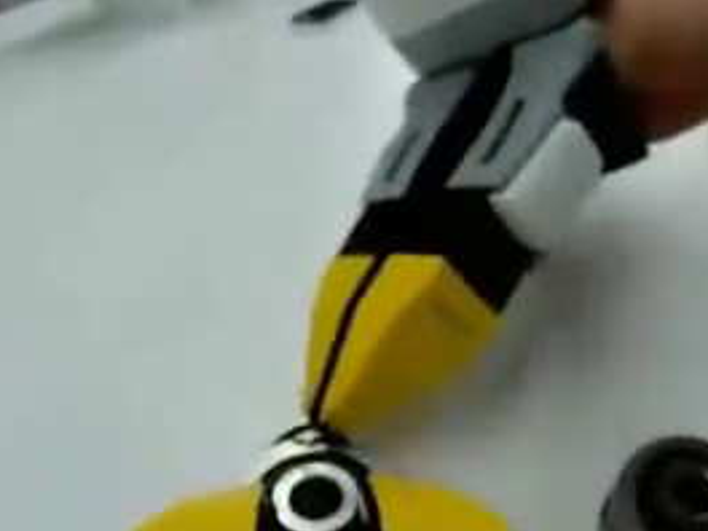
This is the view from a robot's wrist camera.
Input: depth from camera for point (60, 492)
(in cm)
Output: Its depth is about 14.0 cm.
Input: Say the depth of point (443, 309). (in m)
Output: It's roughly 0.134 m from the lens.
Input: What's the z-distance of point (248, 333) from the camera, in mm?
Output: Somewhere near 195 mm.
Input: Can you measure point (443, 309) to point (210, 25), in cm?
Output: Straight line: 57.7 cm.
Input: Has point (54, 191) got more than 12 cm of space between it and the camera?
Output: yes
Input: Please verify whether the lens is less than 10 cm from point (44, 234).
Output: no
